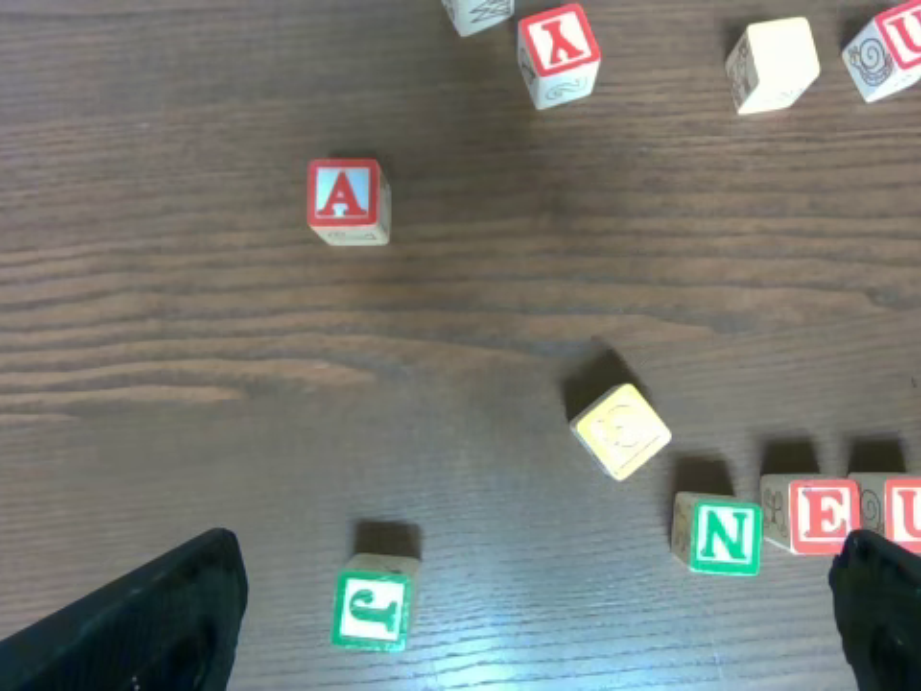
Q: Do we move right or left to line up with the yellow-faced cube @ (620, 430)?
A: right
Q: Can you see if the green-lettered cube @ (373, 605) is left of the fingertips?
A: Yes
Q: How far forward of the tool tip is the green-lettered cube @ (373, 605), along the tool axis? Answer in mm. Leave out the unit.
A: 106
Q: How far in front of the end effector tip, along its axis, is the yellow-faced cube @ (620, 430)? Answer in mm. Leave out the unit.
A: 148
